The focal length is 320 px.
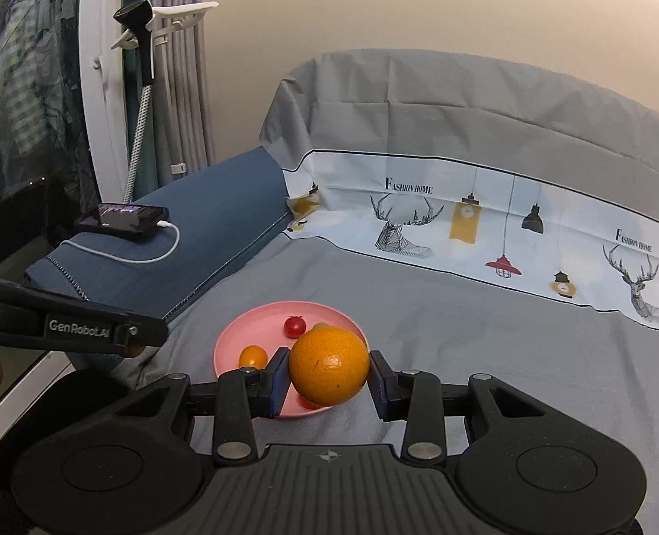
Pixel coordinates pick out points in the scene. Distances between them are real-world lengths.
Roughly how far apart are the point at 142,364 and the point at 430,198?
2.060 feet

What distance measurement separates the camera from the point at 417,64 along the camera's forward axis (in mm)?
613

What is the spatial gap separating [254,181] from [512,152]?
55.3 cm

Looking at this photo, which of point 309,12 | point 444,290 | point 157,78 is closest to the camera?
point 444,290

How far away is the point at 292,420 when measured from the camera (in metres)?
0.33

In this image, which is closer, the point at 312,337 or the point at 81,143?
the point at 312,337

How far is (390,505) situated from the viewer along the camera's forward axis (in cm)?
4.1

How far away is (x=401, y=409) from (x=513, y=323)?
456 mm

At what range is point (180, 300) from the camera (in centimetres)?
44.7

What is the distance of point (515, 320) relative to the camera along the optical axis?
460mm

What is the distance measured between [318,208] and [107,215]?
0.49m

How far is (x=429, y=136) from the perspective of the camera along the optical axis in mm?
644

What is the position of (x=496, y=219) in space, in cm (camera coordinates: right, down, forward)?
(37.7, -11.2, 65.8)

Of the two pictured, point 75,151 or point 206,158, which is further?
point 75,151

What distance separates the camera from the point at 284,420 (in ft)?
1.08

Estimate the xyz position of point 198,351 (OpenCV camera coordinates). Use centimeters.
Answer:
(-17.5, 11.2, 39.8)

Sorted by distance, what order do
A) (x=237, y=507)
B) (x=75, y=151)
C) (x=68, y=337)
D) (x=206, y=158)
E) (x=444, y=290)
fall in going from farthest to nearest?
(x=75, y=151) > (x=206, y=158) > (x=444, y=290) > (x=68, y=337) > (x=237, y=507)

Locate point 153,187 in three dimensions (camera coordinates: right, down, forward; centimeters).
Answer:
(-53.7, -25.0, 86.8)

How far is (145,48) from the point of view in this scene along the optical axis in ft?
1.97

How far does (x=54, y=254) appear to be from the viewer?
1.074 feet

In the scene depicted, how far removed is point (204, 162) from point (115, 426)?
1.17 m

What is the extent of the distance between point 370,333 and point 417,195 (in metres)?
0.37

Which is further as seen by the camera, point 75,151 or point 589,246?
point 75,151
